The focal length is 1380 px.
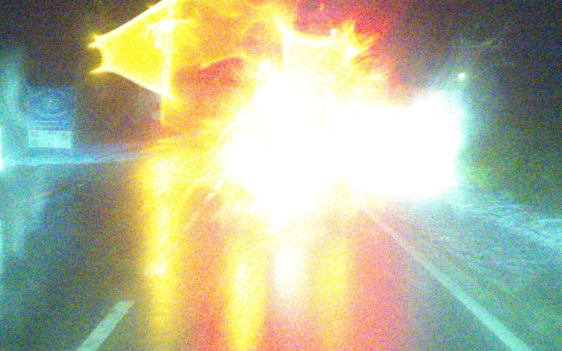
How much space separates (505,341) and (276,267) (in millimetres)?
10052

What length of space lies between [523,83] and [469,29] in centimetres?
175

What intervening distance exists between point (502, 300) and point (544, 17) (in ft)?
92.9

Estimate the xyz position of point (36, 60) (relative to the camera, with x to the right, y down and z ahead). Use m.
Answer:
(-5.52, -2.58, 31.29)

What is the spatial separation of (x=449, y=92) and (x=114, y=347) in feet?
74.2

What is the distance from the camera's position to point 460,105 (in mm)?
31462

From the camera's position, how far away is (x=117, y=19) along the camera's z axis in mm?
68317

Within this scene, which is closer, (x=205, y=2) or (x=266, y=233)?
(x=266, y=233)

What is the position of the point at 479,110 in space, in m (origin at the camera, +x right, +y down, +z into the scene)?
(4.54, -1.49, 31.45)

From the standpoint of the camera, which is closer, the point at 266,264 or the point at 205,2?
the point at 266,264

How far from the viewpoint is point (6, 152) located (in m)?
31.3

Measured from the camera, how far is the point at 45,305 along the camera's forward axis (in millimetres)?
31257

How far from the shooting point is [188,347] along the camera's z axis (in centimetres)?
964

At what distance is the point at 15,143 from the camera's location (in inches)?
1228

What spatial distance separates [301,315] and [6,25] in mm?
20086

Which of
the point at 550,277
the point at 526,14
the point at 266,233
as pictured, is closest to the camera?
the point at 550,277

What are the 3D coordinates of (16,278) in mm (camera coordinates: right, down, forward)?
(-5959, 2311, 31323)

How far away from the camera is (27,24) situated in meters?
31.0

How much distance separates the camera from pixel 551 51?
31.2m

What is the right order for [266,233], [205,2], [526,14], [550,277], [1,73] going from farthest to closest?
[205,2], [526,14], [1,73], [266,233], [550,277]

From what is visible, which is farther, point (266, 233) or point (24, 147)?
point (24, 147)

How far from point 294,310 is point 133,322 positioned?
30.0ft

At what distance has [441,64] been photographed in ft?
103
